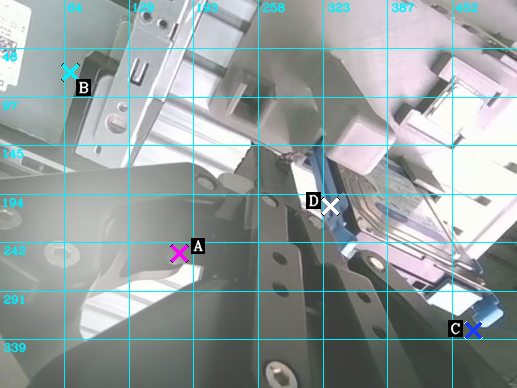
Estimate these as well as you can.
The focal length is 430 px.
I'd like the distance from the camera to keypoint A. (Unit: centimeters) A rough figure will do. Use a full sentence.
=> The distance between the lens and keypoint A is 11 centimetres.
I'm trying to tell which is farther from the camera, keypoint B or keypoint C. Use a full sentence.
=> Given keypoint B and keypoint C, the farther one from the lens is keypoint C.
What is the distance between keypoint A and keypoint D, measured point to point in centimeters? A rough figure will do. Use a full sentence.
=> The Euclidean distance from keypoint A to keypoint D measures 17 centimetres.
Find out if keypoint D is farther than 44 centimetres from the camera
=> No.
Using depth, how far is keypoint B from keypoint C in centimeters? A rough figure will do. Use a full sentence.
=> Measured in 3D, the distance from keypoint B to keypoint C is 184 centimetres.
